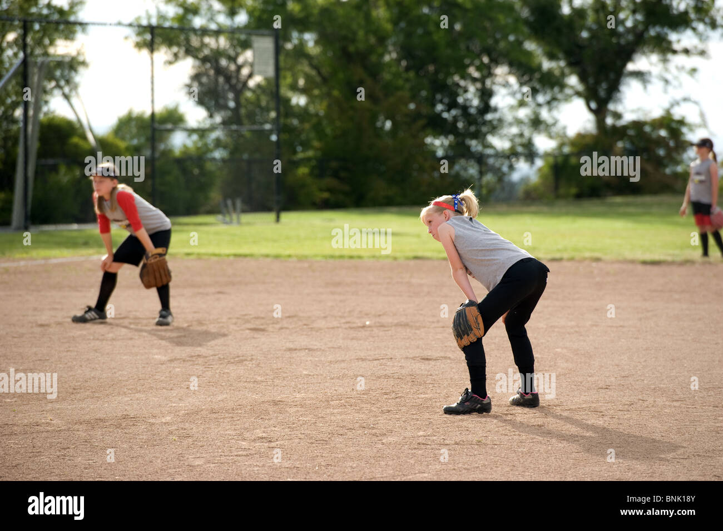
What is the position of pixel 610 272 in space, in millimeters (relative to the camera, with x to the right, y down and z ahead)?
(3956, 106, 13500)

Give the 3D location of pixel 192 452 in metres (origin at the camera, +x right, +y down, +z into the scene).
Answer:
(-0.92, 1.01, 4.59)

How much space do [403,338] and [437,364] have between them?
1.23 meters

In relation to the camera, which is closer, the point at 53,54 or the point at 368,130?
the point at 53,54

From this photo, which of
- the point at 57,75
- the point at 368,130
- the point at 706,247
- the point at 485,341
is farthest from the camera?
the point at 368,130

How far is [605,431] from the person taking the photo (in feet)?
16.4

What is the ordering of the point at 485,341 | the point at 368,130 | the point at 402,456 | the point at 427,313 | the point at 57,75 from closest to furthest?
the point at 402,456 → the point at 485,341 → the point at 427,313 → the point at 57,75 → the point at 368,130

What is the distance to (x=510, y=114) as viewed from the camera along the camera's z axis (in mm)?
43969

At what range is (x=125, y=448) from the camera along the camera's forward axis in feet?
15.4

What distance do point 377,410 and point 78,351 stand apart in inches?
133

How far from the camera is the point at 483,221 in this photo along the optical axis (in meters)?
24.8

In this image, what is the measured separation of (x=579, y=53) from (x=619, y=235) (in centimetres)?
2623

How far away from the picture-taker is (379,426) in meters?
5.11

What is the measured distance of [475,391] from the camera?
5453mm

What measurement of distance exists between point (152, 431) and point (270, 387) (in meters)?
1.28

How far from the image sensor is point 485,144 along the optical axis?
1687 inches

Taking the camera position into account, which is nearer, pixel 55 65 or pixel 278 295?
pixel 278 295

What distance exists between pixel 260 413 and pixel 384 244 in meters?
12.7

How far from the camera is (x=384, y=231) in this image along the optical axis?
21.4m

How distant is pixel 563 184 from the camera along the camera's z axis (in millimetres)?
39781

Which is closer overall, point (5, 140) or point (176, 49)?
point (5, 140)

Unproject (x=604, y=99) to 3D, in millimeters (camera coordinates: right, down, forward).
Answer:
(12388, -8486, 43344)

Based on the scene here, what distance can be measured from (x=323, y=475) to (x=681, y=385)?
3203mm
